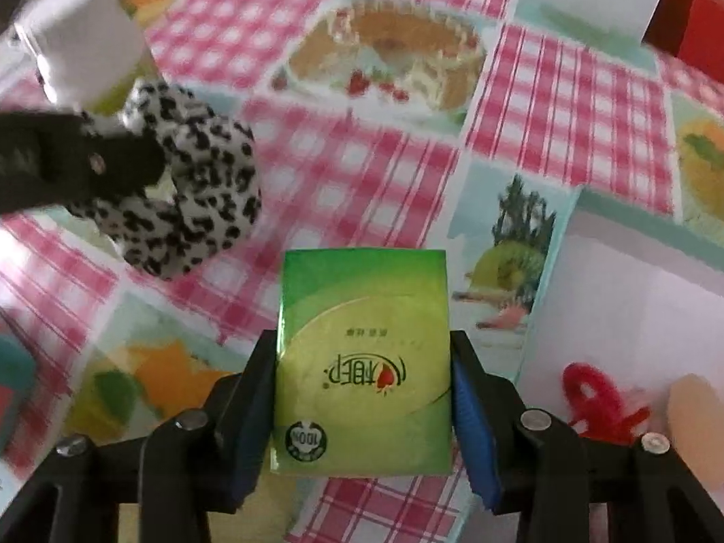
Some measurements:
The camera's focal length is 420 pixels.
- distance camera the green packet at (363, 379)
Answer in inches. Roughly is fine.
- About 4 inches.
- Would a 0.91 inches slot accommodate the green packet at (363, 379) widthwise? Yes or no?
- no
